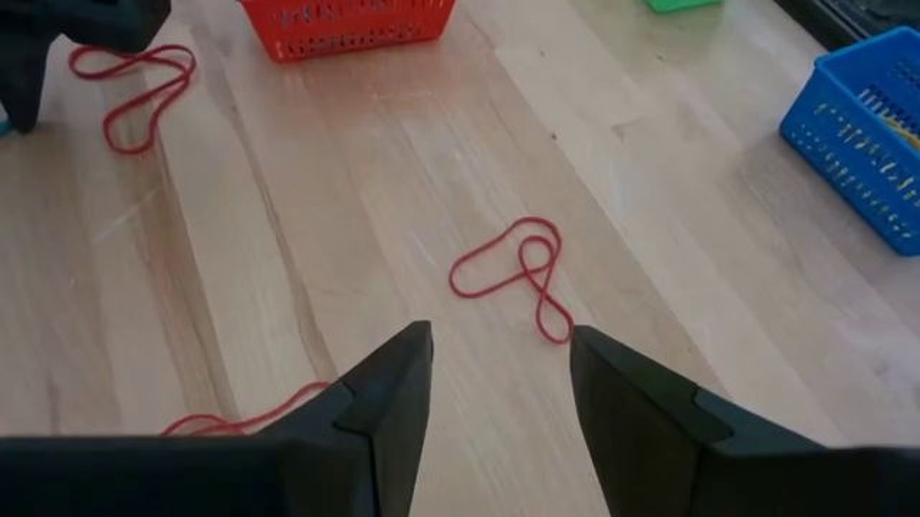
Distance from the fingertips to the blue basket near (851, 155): 33 cm.
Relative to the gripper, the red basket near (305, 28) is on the left.
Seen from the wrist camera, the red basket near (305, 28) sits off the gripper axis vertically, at 9 cm up.
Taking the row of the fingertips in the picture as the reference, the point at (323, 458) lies below it.
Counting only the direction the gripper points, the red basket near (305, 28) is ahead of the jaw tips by 23 cm.
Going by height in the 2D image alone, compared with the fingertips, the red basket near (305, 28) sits higher.
